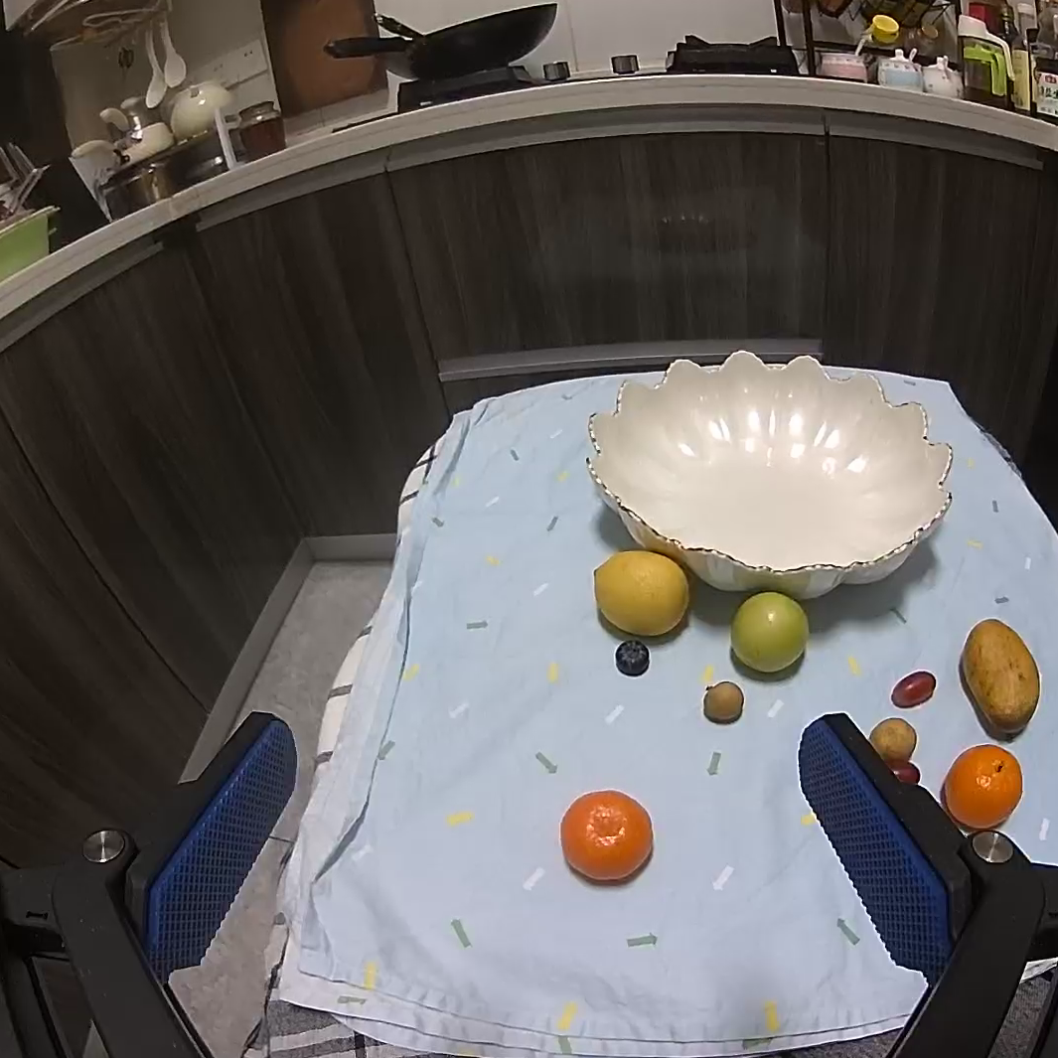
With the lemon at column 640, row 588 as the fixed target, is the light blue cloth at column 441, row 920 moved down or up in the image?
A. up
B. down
A

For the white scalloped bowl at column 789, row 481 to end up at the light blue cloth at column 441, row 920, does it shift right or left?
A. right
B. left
B

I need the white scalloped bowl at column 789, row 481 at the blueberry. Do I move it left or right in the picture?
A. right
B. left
B

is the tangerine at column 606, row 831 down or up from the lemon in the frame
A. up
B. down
B

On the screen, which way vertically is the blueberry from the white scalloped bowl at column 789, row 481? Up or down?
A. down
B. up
A

